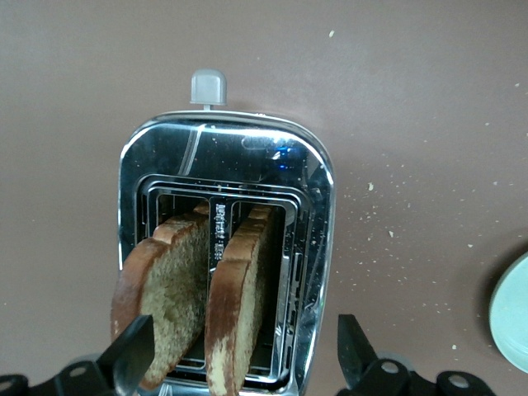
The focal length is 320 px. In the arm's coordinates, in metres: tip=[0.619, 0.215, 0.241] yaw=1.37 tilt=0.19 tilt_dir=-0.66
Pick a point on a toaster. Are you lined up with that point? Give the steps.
Toaster: at (229, 160)
Going straight down, the gripper lands at: (256, 278)
Offset right in the image ≈ -0.017 m
Offset up in the image ≈ 0.076 m
Image right, in the arm's axes = (cos(yaw), sin(yaw)) = (cos(1.37), sin(1.37)) = (0.199, 0.980)
Image up, in the arm's axes = (-sin(yaw), cos(yaw)) = (-0.980, 0.199)
Move = offset right × image right + offset up × image up = -0.017 × (0.199, 0.980) + 0.076 × (-0.980, 0.199) = (-0.078, -0.002) m
Goal = tip + move = (0.619, 0.215) + (-0.078, -0.002) = (0.541, 0.213) m
Length of the move = √((-0.078)² + (-0.002)²) = 0.078 m
Lined up (within 0.02 m)? 0.078 ≥ 0.02, so no
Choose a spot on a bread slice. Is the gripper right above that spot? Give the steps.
Bread slice: at (162, 284)
Going straight down, the gripper lands at: (256, 278)
Offset right in the image ≈ -0.060 m
Offset up in the image ≈ 0.000 m
Image right, in the arm's axes = (cos(yaw), sin(yaw)) = (cos(1.37), sin(1.37)) = (0.199, 0.980)
Image up, in the arm's axes = (-sin(yaw), cos(yaw)) = (-0.980, 0.199)
Move = offset right × image right + offset up × image up = -0.060 × (0.199, 0.980) + 0.000 × (-0.980, 0.199) = (-0.012, -0.059) m
Goal = tip + move = (0.619, 0.215) + (-0.012, -0.059) = (0.607, 0.156) m
Length of the move = √((-0.012)² + (-0.059)²) = 0.060 m
Lined up (within 0.02 m)? 0.060 ≥ 0.02, so no
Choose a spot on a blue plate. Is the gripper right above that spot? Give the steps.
Blue plate: at (508, 308)
Going straight down, the gripper lands at: (256, 278)
Offset right in the image ≈ 0.293 m
Offset up in the image ≈ -0.135 m
Image right, in the arm's axes = (cos(yaw), sin(yaw)) = (cos(1.37), sin(1.37)) = (0.199, 0.980)
Image up, in the arm's axes = (-sin(yaw), cos(yaw)) = (-0.980, 0.199)
Move = offset right × image right + offset up × image up = 0.293 × (0.199, 0.980) + (-0.135) × (-0.980, 0.199) = (0.191, 0.260) m
Goal = tip + move = (0.619, 0.215) + (0.191, 0.260) = (0.810, 0.475) m
Length of the move = √(0.191² + 0.260²) = 0.323 m
Lined up (within 0.02 m)? 0.323 ≥ 0.02, so no
